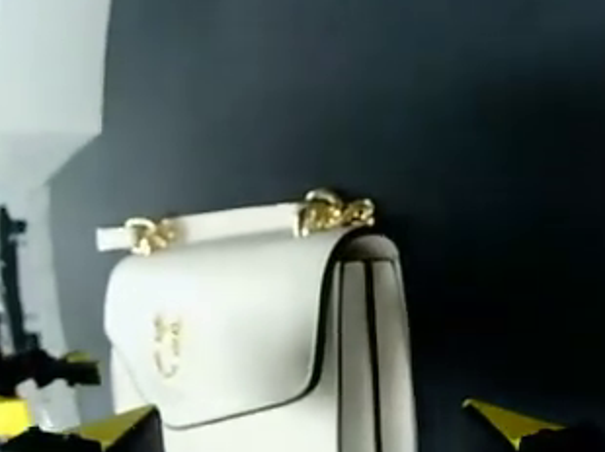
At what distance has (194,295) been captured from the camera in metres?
0.180

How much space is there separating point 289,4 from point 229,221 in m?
0.132

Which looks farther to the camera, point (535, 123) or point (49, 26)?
point (49, 26)

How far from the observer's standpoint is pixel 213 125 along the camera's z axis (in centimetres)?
26.0

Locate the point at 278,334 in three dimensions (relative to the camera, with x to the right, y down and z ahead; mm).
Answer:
(-9, 38, 141)

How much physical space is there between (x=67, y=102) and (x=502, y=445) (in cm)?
46.4

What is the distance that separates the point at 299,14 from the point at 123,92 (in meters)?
0.235

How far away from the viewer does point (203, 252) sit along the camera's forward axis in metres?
0.191

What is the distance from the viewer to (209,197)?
26.5 centimetres

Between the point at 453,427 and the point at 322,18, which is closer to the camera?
the point at 453,427

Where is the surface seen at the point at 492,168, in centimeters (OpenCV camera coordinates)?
(7.1, -2.2, 14.3)

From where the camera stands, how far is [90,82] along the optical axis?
15.73 inches

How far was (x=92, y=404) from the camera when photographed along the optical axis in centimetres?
51.3

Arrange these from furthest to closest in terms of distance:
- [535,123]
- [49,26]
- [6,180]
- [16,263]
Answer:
[16,263] > [6,180] > [49,26] > [535,123]

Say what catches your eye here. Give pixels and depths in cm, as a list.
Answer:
- bag (250,355): 15.0 cm

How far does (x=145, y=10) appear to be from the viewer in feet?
1.121

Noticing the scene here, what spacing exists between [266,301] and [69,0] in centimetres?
44.7

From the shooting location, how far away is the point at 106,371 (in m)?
0.444
